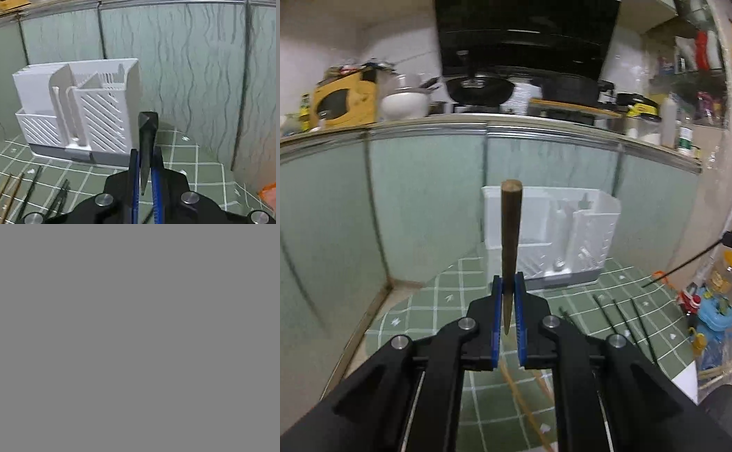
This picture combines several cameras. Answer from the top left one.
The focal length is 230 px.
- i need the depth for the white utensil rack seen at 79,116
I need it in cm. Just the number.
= 37
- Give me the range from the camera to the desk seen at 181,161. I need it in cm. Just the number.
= 42
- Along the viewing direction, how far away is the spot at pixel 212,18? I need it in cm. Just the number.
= 53
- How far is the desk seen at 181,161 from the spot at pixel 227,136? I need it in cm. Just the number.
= 33
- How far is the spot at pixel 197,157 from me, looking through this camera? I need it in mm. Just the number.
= 418
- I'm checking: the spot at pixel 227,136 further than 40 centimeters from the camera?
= Yes.
